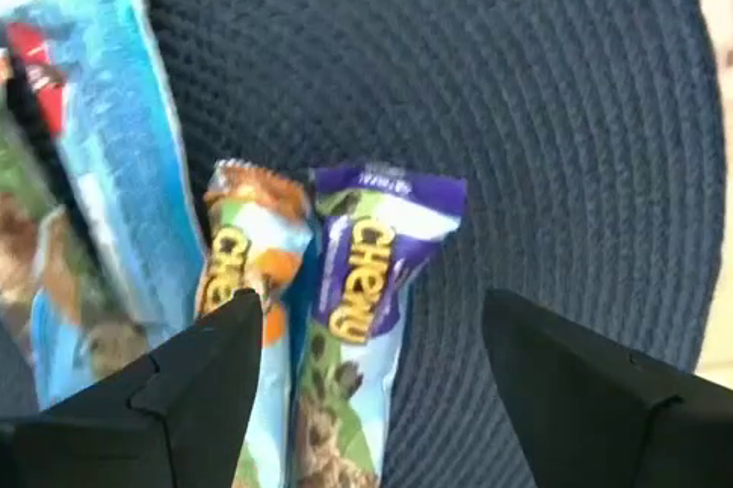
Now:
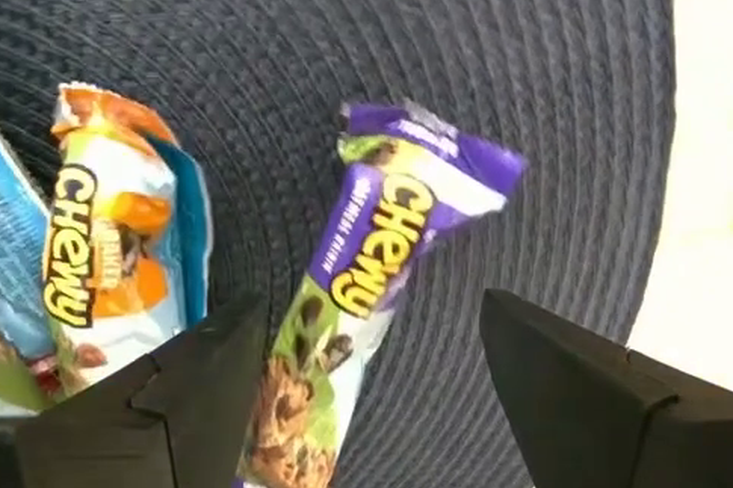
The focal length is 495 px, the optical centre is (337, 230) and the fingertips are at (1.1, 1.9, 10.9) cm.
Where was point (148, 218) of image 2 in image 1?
[286, 269]
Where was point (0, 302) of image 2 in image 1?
[163, 329]
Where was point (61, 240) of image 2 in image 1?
[215, 285]
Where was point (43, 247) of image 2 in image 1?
[198, 289]
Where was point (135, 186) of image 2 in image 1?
[278, 243]
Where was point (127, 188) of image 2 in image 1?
[272, 244]
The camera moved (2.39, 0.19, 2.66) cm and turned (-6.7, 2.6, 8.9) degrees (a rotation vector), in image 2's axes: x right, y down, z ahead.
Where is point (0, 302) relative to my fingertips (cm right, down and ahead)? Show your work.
Same point in image 1: (163, 329)
Lens distortion: small
Corrected for the turn = (163, 329) rotated by (6.7, -2.6, -8.9) degrees = (154, 298)
Shift in x = 154 - 0 = 154 px
Pixels from centre = 154 - 337 = -183 px
Depth = (focal length * move right - pixels from centre * move ahead) / shift = (495 * 2.39 - (-183) * 2.66) / 154 = (1183.05 - (-486.78)) / 154 = 1669.83 / 154 = 10.8 cm
Right of the camera = (x - centre x) * depth / focal length = (0 - 337) * 10.8 / 495 = -7.4 cm
Down from the camera = (y - centre y) * depth / focal length = (302 - 230) * 10.8 / 495 = 1.6 cm
From the fingertips = (right, down, depth) - fingertips = (-7.4, 1.6, 10.8) - (1.1, 1.9, 10.9) = (-8.5, -0.3, -0.1) cm
Between the fingers? no
